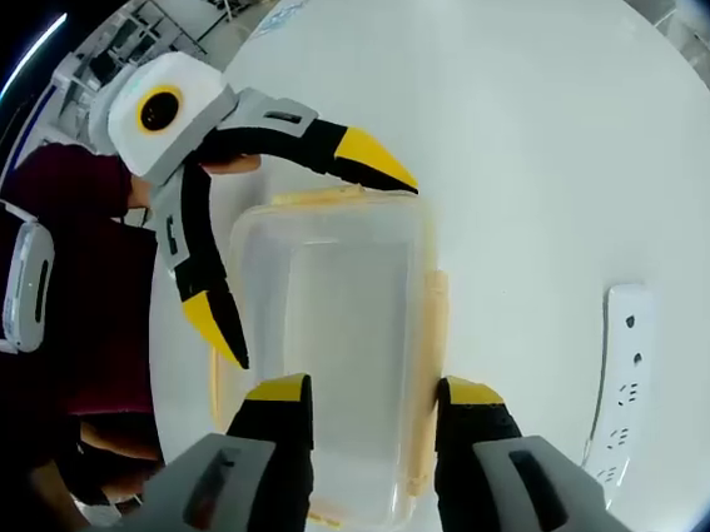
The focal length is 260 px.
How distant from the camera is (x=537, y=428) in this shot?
0.139 meters

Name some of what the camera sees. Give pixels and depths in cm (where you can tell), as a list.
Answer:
- white table (534,123): 18.6 cm
- clear plastic storage box (333,298)
- white power strip (621,373)

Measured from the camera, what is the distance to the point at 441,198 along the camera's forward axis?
20.6 cm

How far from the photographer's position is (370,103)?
0.842ft

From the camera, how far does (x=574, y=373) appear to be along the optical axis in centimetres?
13.8

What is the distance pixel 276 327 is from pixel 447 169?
20.7 cm

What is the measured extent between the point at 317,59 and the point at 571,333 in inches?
18.70

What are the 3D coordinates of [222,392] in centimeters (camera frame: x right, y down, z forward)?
(-9.3, 8.6, 15.0)

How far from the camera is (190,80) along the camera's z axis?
109mm

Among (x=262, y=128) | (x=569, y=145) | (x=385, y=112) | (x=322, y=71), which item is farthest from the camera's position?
(x=322, y=71)

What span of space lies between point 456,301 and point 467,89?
0.735 ft

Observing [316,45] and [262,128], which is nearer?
[262,128]

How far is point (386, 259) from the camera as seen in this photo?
0.696 feet

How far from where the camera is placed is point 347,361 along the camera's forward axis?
0.206 metres

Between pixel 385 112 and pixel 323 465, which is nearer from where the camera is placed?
pixel 323 465

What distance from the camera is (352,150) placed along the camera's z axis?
0.135 meters

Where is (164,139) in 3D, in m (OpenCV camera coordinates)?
(-0.119, -0.077, 0.117)

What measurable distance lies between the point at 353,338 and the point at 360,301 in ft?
0.102
